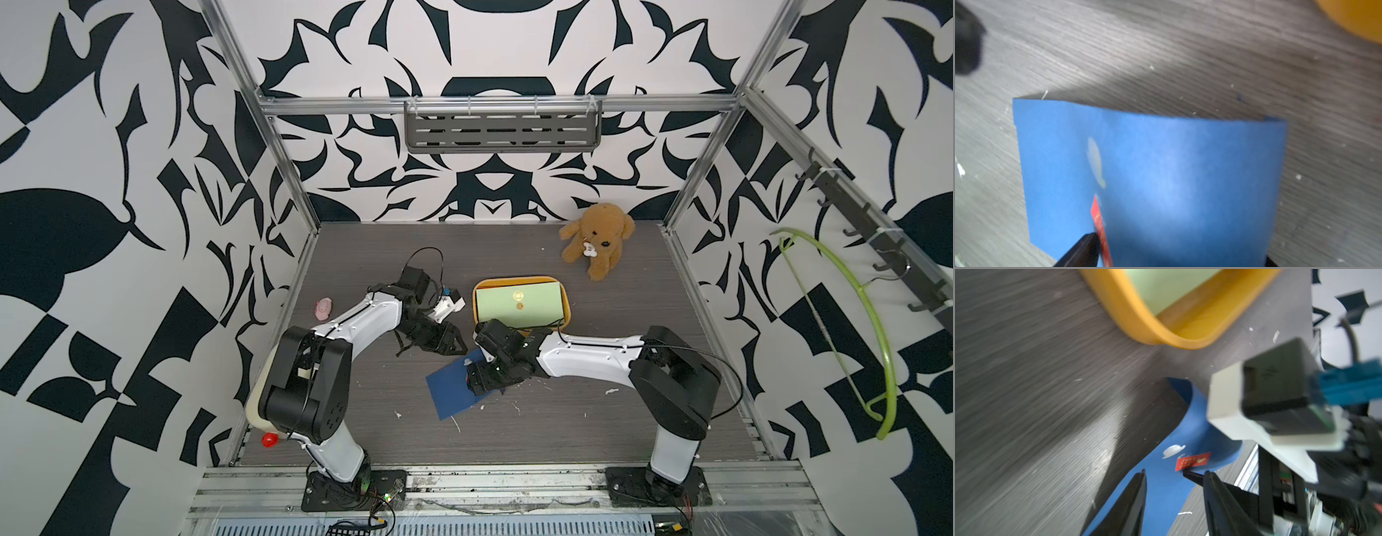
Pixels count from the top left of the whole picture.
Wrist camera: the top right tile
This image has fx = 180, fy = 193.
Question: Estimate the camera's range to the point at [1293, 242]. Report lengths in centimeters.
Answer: 8.5 cm

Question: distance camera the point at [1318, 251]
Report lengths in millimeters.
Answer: 82 mm

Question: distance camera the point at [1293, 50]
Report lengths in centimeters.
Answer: 7.5 cm

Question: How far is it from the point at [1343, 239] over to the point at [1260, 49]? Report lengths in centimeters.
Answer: 8.5 cm

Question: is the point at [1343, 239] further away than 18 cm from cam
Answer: no

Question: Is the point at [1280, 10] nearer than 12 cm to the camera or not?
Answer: yes

